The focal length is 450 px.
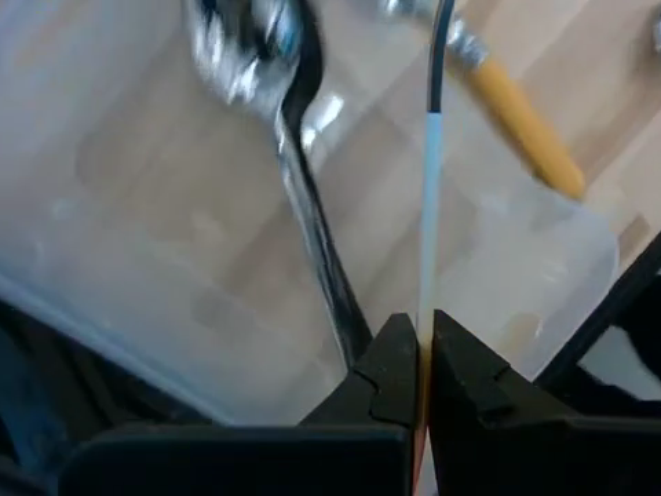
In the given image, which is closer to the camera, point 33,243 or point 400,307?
point 33,243

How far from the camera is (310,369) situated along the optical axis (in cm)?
23.3

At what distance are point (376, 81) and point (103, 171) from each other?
125mm

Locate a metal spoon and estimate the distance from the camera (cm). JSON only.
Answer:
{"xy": [270, 97], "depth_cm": 17.8}

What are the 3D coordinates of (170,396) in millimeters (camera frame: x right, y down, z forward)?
(-76, 71, 219)

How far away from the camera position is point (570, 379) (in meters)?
0.270

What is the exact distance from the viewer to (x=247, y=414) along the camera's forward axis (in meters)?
0.230

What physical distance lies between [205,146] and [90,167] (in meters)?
0.047

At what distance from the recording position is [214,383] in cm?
22.4

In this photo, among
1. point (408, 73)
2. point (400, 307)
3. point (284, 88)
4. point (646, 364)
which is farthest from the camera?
point (646, 364)

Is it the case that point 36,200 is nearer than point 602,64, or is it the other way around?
point 36,200

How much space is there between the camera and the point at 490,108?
0.220 meters

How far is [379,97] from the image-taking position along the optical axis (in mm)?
209

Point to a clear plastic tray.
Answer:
(90,166)

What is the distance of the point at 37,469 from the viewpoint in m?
0.206

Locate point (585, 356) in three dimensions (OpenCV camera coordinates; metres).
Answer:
(0.162, 0.069, 0.268)

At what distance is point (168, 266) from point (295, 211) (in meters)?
0.062

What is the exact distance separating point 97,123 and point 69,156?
18mm

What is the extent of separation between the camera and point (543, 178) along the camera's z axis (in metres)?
0.233
